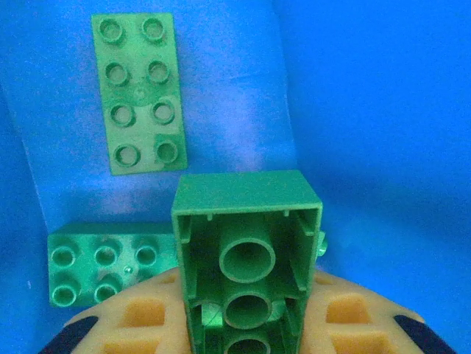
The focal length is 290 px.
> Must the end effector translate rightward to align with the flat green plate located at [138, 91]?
No.
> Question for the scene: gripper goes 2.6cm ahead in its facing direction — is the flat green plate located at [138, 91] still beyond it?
Yes.
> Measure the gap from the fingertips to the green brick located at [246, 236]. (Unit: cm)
3.4cm.
